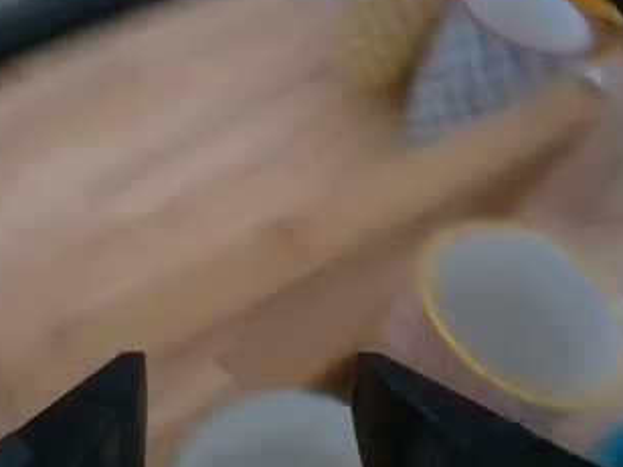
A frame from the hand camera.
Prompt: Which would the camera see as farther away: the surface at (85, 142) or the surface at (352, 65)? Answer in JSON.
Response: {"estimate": "surface at (352, 65)"}

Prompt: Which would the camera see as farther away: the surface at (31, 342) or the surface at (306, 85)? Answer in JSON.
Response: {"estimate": "surface at (306, 85)"}

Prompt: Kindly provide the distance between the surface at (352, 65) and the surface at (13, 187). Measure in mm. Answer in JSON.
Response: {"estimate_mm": 263}

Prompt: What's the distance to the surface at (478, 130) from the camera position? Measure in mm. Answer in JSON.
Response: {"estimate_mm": 530}

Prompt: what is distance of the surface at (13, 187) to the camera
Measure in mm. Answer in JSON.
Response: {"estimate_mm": 368}

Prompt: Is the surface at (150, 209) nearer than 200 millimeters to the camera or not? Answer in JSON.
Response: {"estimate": false}

